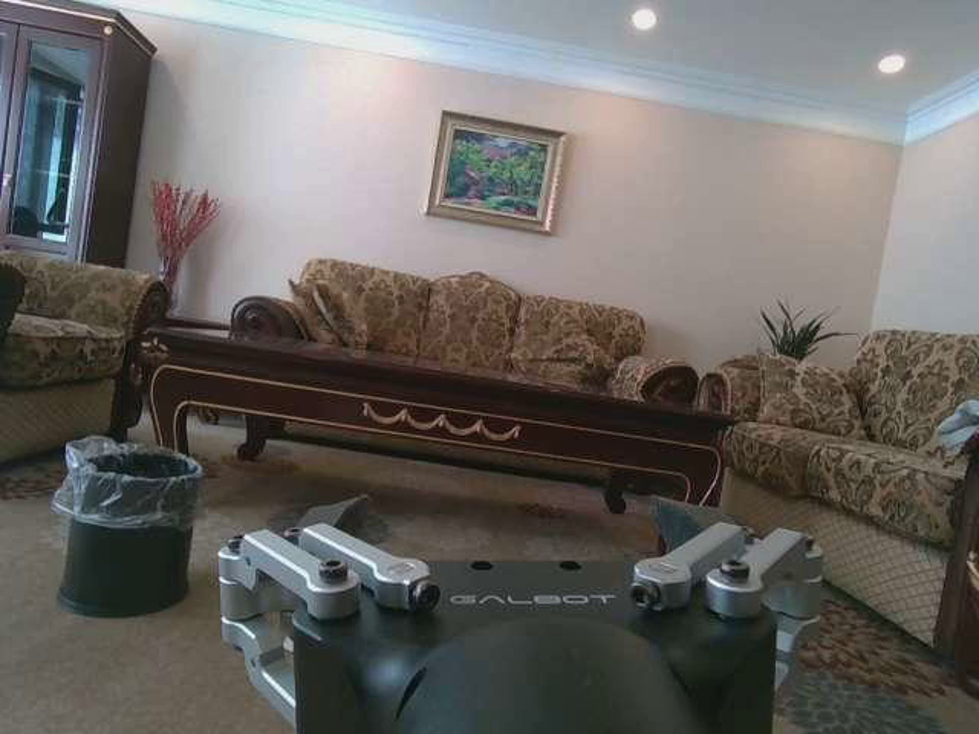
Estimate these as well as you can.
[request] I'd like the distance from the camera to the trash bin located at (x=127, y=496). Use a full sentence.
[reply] The camera is separated from the trash bin located at (x=127, y=496) by 1074 millimeters.
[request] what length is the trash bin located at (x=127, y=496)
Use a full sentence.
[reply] The overall length of the trash bin located at (x=127, y=496) works out to 347 millimeters.
